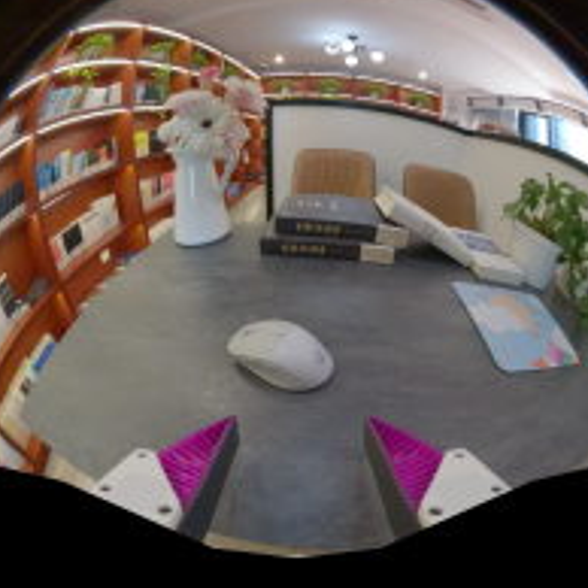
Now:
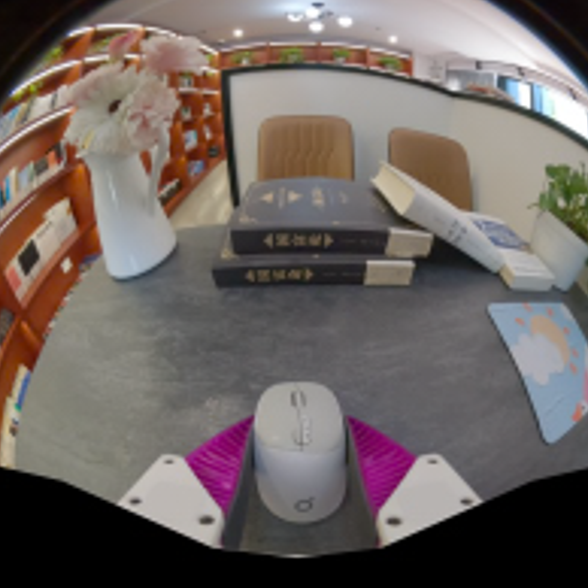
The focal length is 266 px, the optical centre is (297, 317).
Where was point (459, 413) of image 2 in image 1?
[416, 330]
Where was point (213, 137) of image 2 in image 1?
[251, 162]
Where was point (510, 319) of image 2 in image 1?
[472, 292]
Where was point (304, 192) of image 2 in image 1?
[325, 202]
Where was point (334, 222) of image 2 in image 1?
[341, 218]
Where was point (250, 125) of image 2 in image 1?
[287, 154]
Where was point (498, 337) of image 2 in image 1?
[457, 299]
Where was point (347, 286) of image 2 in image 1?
[348, 261]
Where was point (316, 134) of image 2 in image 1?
[344, 167]
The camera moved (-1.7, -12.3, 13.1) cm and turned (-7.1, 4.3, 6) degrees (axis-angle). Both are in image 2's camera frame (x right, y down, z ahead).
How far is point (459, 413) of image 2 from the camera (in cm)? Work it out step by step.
Same point in image 1: (416, 330)
Lens distortion: too large to triangulate
Estimated depth ≈ 19.1 cm
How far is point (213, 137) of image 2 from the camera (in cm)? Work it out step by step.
Same point in image 1: (251, 162)
Lens distortion: too large to triangulate
Estimated depth ≈ 350.5 cm
